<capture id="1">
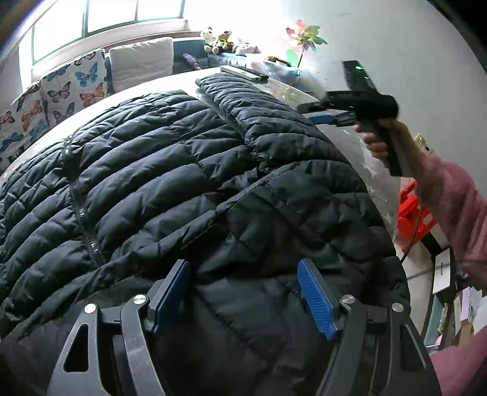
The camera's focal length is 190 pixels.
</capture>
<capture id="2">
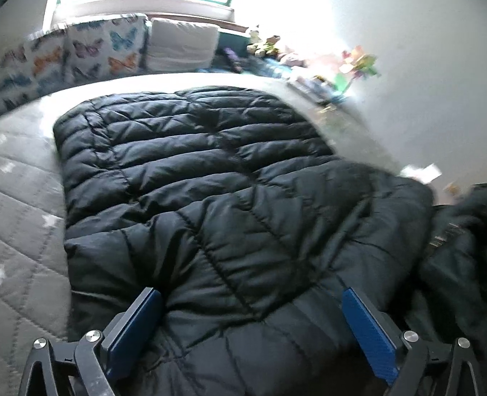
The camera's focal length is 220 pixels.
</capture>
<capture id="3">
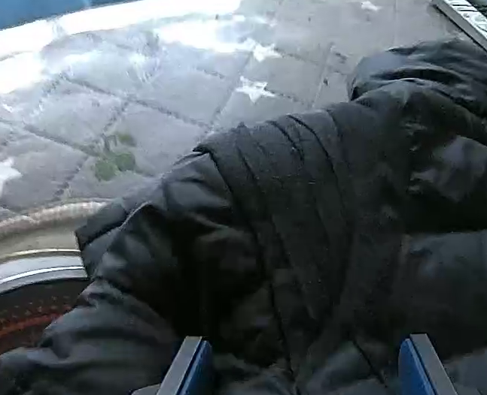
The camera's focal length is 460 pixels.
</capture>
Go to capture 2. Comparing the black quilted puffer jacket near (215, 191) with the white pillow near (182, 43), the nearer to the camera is the black quilted puffer jacket.
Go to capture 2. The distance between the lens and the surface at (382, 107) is 53.1 inches.
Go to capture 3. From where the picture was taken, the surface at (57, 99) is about 13.0 inches away.
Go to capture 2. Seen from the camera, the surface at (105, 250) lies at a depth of 5.3 inches.
